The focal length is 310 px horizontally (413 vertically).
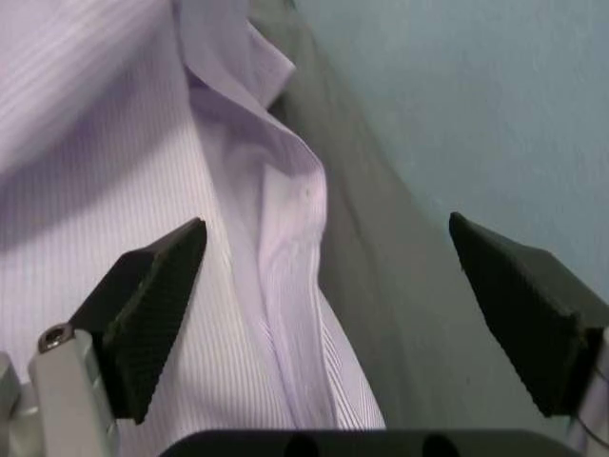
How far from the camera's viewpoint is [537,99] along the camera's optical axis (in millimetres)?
335

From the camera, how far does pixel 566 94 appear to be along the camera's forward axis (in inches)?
12.46

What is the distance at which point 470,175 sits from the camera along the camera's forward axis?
39.1 cm

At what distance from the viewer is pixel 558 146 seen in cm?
32.5

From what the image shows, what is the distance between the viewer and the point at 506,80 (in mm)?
353

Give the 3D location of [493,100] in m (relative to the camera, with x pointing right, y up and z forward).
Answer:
(0.230, 0.117, 0.366)

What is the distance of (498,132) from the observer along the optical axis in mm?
366

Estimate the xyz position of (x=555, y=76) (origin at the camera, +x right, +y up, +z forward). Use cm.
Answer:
(26.7, 12.1, 32.1)

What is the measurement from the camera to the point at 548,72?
12.80 inches

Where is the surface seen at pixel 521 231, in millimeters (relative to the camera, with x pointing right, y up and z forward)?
(257, -1, 356)

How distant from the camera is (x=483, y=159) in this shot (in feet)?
1.246

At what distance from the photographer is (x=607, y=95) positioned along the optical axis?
29.7cm
